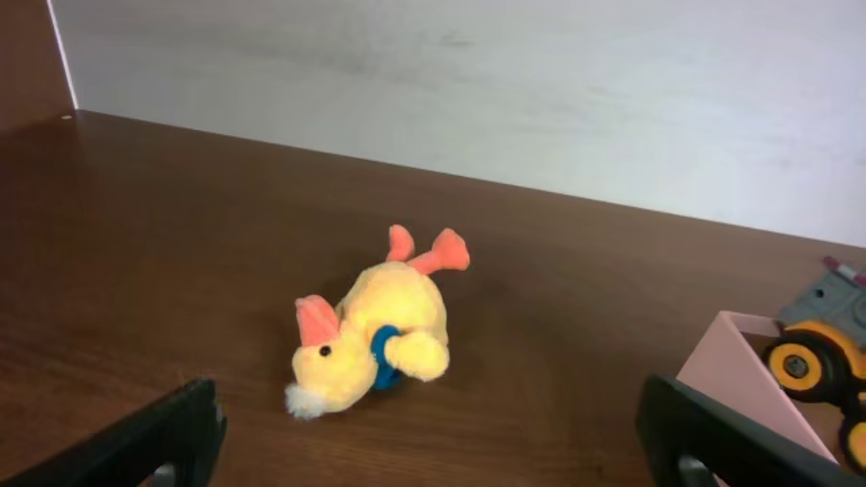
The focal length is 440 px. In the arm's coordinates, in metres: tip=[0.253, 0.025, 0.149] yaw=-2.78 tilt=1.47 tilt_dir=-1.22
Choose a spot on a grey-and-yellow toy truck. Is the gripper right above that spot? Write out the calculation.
Grey-and-yellow toy truck: pixel (813, 357)
Going straight down, the gripper lands: below the image
Gap right in the image ~ 0.211 m
Gap up in the image ~ 0.102 m
Image right, in the arm's axes = (cos(yaw), sin(yaw)) = (cos(-2.78), sin(-2.78)) = (-0.935, -0.354)
Image up, in the arm's axes = (-sin(yaw), cos(yaw)) = (0.354, -0.935)
Move = gap right * image right + gap up * image up = 0.211 * (-0.935, -0.354) + 0.102 * (0.354, -0.935) = (-0.161, -0.170) m
New position = tip + move = (0.253, 0.025) + (-0.161, -0.170) = (0.092, -0.145) m
Length of the move = sqrt((-0.161)**2 + (-0.170)**2) = 0.234 m
Lined up (within 0.02 m)? 0.234 >= 0.02, so no
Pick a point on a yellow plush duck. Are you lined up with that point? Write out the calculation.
Yellow plush duck: pixel (374, 338)
Going straight down, the gripper lands: below the image
Gap right in the image ~ -0.020 m
Gap up in the image ~ 0.135 m
Image right, in the arm's axes = (cos(yaw), sin(yaw)) = (cos(-2.78), sin(-2.78)) = (-0.935, -0.354)
Image up, in the arm's axes = (-sin(yaw), cos(yaw)) = (0.354, -0.935)
Move = gap right * image right + gap up * image up = -0.020 * (-0.935, -0.354) + 0.135 * (0.354, -0.935) = (0.066, -0.119) m
New position = tip + move = (0.253, 0.025) + (0.066, -0.119) = (0.319, -0.094) m
Length of the move = sqrt(0.066**2 + (-0.119)**2) = 0.136 m
Lined up (within 0.02 m)? 0.136 >= 0.02, so no
